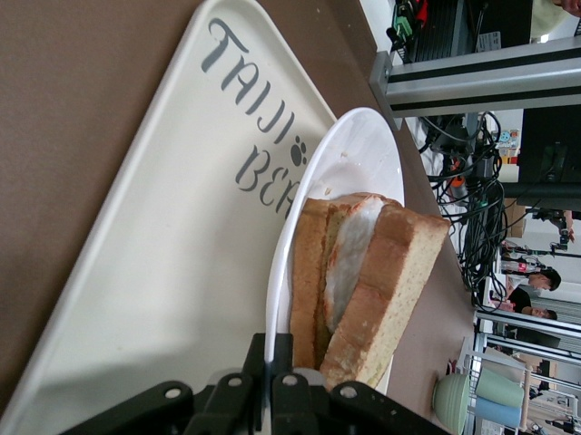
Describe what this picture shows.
A black gripper is at a white plate holding bread with a white filling, beside a cream tray on a brown table, with cables, equipment and people in the background.
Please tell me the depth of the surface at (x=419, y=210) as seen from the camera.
approximately 51.1 cm
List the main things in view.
Tray, white plate, bread, black gripper, cables, bowl, people
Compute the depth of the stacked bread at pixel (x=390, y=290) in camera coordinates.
approximately 14.5 cm
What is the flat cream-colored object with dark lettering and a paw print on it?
A tray
